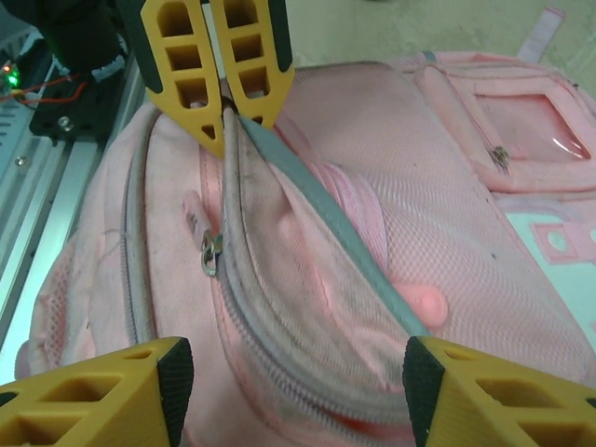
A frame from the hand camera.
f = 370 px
<question>Measured from the gripper fingertips, where does the pink buckle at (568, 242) sit? Use cm and the camera axes x right, y up, z forward, and give x, y, z.</question>
<answer>16.7, 2.1, 13.0</answer>
